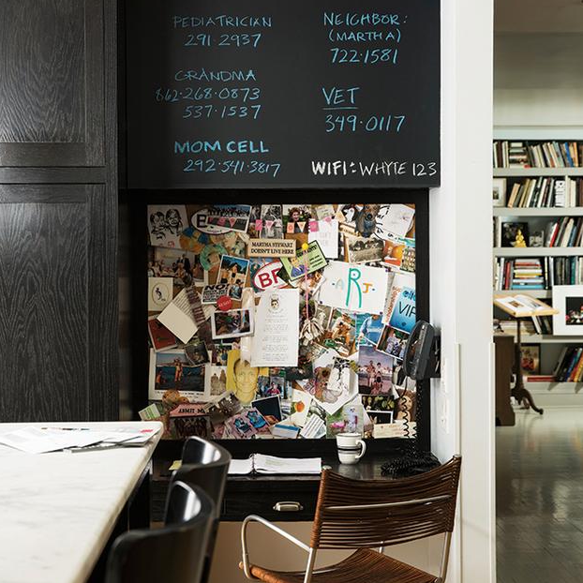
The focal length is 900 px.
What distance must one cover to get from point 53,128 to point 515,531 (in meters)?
3.38

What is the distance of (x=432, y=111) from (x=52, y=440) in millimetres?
1952

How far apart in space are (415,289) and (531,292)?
21.3 ft

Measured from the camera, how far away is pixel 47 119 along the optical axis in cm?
311

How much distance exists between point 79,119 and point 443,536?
189 cm

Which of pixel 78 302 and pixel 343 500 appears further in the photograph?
pixel 78 302

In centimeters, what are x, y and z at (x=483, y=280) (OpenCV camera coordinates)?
(67, -4, 314)

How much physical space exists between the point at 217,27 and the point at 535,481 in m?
4.15

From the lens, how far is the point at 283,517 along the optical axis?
125 inches

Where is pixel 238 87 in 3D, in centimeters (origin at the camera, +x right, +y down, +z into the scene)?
(-20, -76, 334)

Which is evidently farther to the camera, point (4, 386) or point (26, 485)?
point (4, 386)

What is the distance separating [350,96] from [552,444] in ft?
16.4

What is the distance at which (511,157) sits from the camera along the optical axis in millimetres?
9683

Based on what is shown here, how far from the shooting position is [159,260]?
3588 mm

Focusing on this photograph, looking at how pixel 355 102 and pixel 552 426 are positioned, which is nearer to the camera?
pixel 355 102

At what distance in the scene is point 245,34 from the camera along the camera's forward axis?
334cm

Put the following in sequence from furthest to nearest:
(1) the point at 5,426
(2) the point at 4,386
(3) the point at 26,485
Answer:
1. (2) the point at 4,386
2. (1) the point at 5,426
3. (3) the point at 26,485

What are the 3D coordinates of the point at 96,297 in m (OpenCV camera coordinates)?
(-0.68, 0.02, 3.13)

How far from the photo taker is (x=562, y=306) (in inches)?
380

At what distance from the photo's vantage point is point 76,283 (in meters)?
3.12

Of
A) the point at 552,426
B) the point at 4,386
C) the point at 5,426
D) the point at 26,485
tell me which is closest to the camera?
the point at 26,485

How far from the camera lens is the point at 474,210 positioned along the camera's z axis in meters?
3.15

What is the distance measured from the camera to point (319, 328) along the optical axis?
3606 mm
